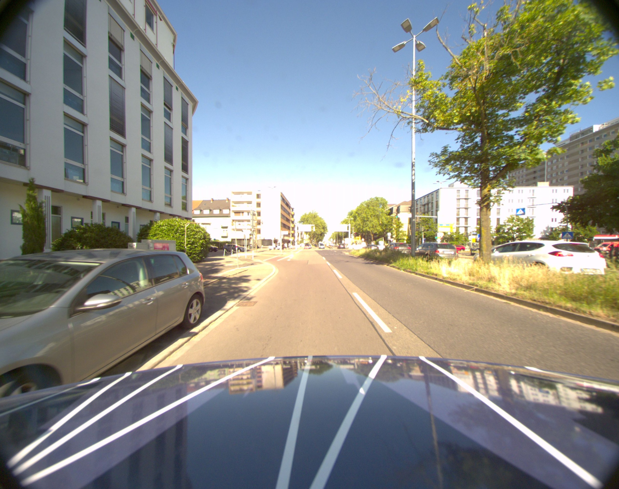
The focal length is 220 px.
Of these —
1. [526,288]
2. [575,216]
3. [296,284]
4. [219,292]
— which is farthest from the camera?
[575,216]

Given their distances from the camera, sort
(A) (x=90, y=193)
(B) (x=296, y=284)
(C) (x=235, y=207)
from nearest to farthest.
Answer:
(B) (x=296, y=284) < (A) (x=90, y=193) < (C) (x=235, y=207)

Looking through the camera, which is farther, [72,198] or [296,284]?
[72,198]

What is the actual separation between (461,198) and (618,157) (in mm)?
38839

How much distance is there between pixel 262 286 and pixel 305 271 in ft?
14.6

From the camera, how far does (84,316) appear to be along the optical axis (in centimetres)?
208

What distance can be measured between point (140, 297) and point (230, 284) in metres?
6.49

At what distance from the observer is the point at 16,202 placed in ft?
32.0

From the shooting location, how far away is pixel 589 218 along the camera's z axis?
28.7 metres

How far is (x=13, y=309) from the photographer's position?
2.63 m

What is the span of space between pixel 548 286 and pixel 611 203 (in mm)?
35385

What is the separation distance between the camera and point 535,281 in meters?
5.52

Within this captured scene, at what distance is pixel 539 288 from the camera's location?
528cm

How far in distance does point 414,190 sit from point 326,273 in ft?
24.3

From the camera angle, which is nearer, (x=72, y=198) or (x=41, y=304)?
(x=41, y=304)

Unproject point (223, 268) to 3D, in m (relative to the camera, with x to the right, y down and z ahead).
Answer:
(-5.62, 1.39, 13.95)

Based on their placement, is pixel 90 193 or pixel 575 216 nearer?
pixel 90 193

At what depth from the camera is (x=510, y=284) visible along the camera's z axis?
20.5 feet

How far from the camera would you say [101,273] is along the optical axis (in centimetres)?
264

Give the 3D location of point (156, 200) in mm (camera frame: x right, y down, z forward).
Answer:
(-11901, -3596, 16813)

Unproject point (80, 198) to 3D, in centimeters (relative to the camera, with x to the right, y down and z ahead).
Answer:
(-1281, -268, 1208)

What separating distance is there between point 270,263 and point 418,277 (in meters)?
12.2

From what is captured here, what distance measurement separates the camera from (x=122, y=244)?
9.31m
